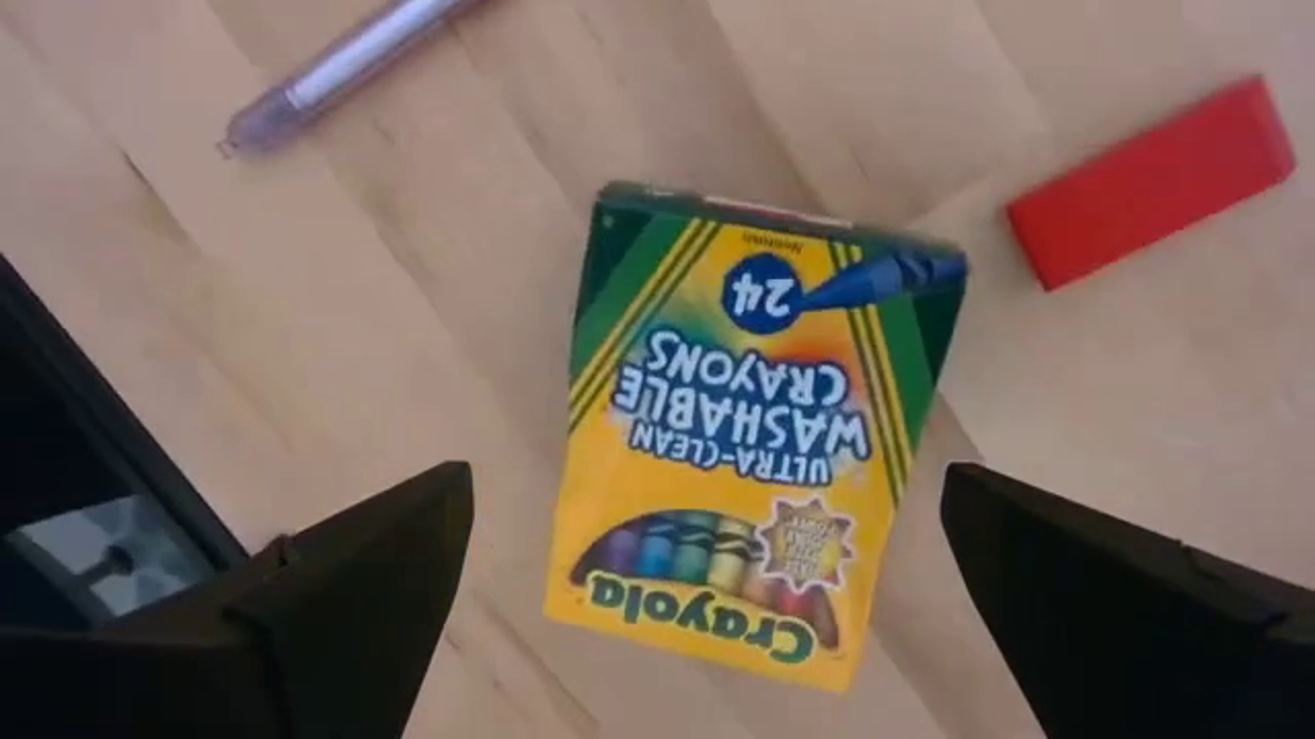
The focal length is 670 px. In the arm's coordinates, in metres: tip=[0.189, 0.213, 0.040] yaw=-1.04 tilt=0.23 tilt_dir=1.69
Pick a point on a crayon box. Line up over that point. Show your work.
Crayon box: at (759, 436)
Going straight down, the gripper lands at: (732, 430)
Error right in the picture: about 0.005 m
Error up in the picture: about -0.001 m
Picture right, in the arm's axes = (cos(yaw), sin(yaw)) = (cos(-1.04), sin(-1.04)) = (0.506, -0.862)
Picture up, in the arm's axes = (-sin(yaw), cos(yaw)) = (0.862, 0.506)
Move = error right * picture right + error up * picture up = 0.005 * (0.506, -0.862) + (-0.001) * (0.862, 0.506) = (0.002, -0.005) m
Goal = tip + move = (0.189, 0.213) + (0.002, -0.005) = (0.191, 0.208) m
Distance to move = sqrt(0.002^2 + (-0.005)^2) = 0.005 m
Lined up before moving (within 0.02 m)? 0.005 < 0.02, so yes
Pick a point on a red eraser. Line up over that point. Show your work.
Red eraser: at (1151, 183)
Going straight down, the gripper lands at: (732, 430)
Error right in the picture: about 0.077 m
Error up in the picture: about 0.048 m
Picture right, in the arm's axes = (cos(yaw), sin(yaw)) = (cos(-1.04), sin(-1.04)) = (0.506, -0.862)
Picture up, in the arm's axes = (-sin(yaw), cos(yaw)) = (0.862, 0.506)
Move = error right * picture right + error up * picture up = 0.077 * (0.506, -0.862) + 0.048 * (0.862, 0.506) = (0.080, -0.042) m
Goal = tip + move = (0.189, 0.213) + (0.080, -0.042) = (0.269, 0.171) m
Distance to move = sqrt(0.080^2 + (-0.042)^2) = 0.090 m
Lined up before moving (within 0.02 m)? 0.090 >= 0.02, so no
